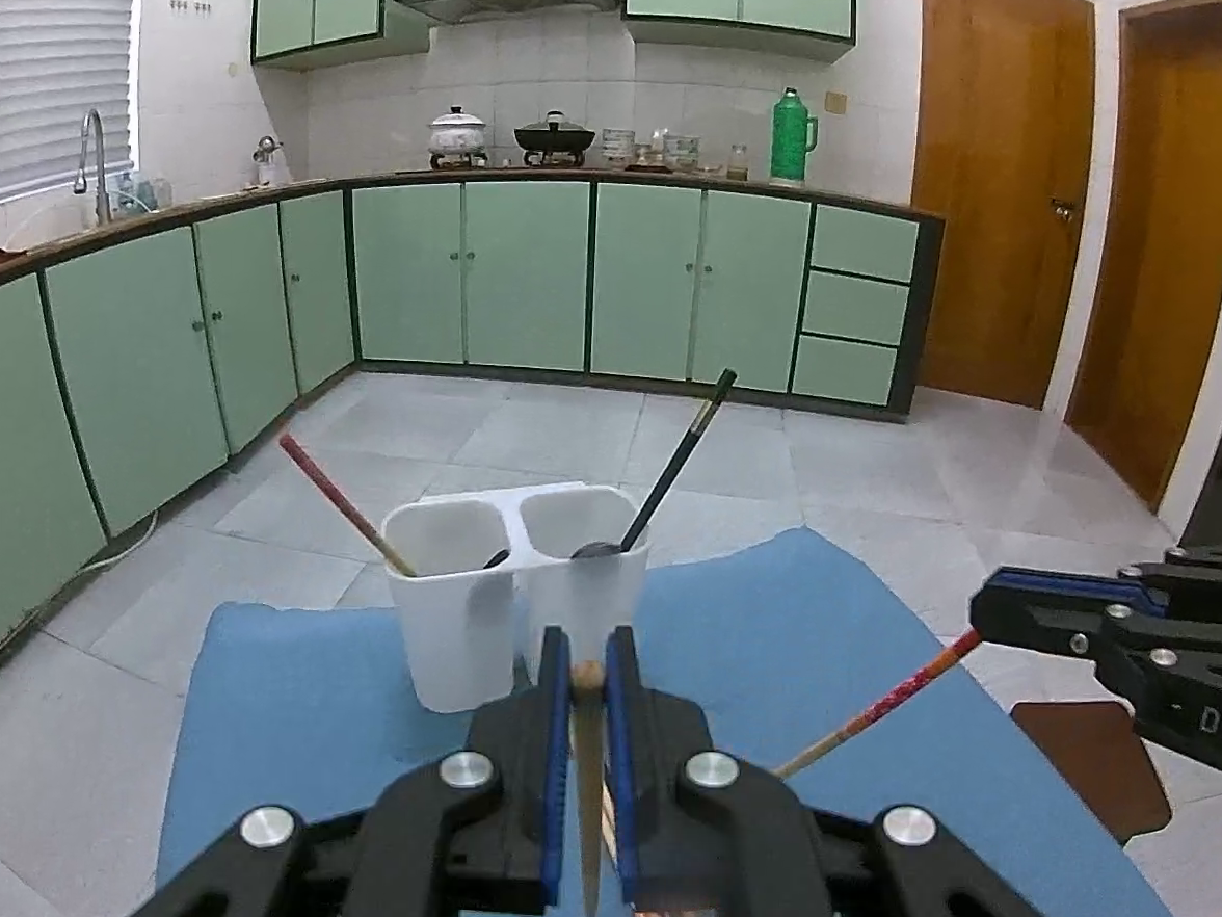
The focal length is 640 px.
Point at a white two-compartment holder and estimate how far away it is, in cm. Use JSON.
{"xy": [513, 582], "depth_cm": 34.9}
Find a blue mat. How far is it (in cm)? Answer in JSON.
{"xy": [336, 745], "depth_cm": 36.4}
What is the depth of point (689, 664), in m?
0.44
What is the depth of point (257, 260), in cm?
168.7
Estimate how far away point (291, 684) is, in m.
0.41
